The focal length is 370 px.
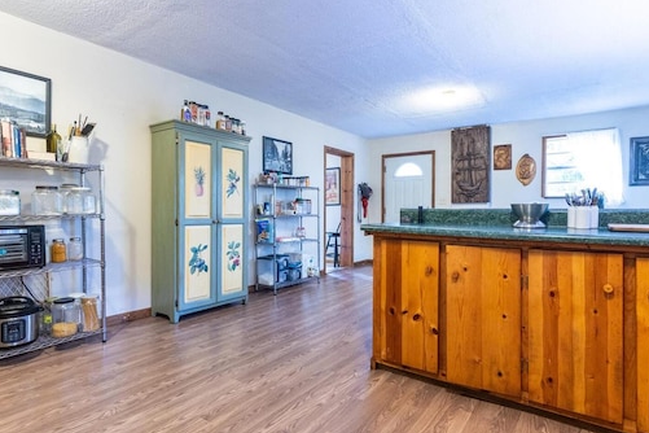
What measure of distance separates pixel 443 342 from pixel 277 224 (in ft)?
11.3

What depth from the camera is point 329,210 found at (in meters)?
6.85

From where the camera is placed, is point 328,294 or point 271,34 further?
point 328,294

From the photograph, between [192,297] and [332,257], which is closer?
[192,297]

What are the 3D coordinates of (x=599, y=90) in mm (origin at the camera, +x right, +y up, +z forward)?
(3244, 1491, 4284)

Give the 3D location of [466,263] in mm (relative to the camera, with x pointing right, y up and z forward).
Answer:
(815, -270, 2080)

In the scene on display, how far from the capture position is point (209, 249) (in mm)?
3791

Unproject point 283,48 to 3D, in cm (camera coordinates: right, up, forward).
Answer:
(-36, 147, 324)

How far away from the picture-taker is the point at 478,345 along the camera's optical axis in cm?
204

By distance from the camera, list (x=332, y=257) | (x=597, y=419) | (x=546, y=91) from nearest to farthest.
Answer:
(x=597, y=419)
(x=546, y=91)
(x=332, y=257)

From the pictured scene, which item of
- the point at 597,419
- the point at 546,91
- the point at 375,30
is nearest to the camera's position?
the point at 597,419

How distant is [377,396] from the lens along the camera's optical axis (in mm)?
2116

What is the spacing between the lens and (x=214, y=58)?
348cm

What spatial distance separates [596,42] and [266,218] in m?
3.81

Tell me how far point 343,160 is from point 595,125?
396 cm

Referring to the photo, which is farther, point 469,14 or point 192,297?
point 192,297

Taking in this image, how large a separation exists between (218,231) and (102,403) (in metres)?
2.06

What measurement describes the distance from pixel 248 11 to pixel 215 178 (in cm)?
171

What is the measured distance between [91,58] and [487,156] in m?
5.54

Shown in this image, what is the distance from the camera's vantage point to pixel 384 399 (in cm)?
207

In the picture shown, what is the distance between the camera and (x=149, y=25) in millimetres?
2866

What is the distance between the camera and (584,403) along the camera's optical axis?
174 cm

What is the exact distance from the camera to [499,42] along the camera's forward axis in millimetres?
3080
